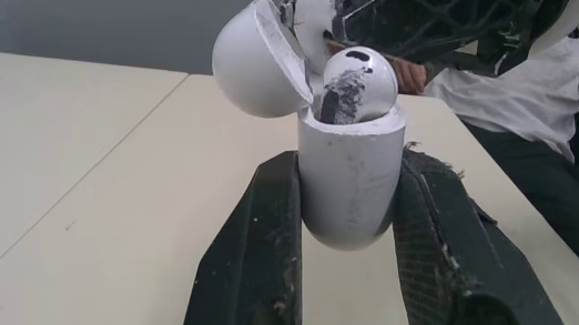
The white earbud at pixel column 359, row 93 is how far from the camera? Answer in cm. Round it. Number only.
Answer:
8
